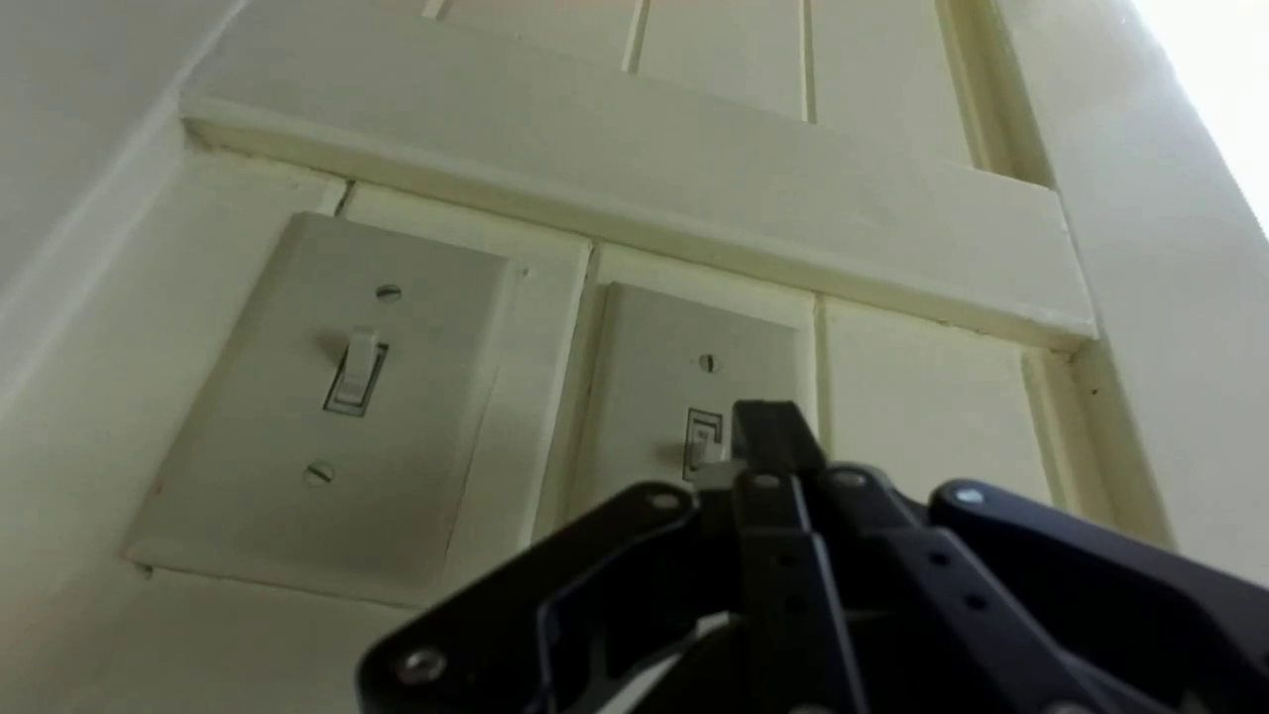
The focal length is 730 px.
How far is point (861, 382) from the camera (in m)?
0.244
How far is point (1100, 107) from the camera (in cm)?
35.8
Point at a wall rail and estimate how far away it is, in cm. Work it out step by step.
Position in the image: (635, 170)
Edge pixels: (210, 55), (1078, 266)
Apparent size = √((1078 − 210)² + (266 − 55)²) = 893 px
Real size ≈ 31.8 cm
Distance from the camera = focal length × real size ÷ apparent size = 730 × 31.8 ÷ 893 = 26.0 cm
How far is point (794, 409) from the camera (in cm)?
16.1
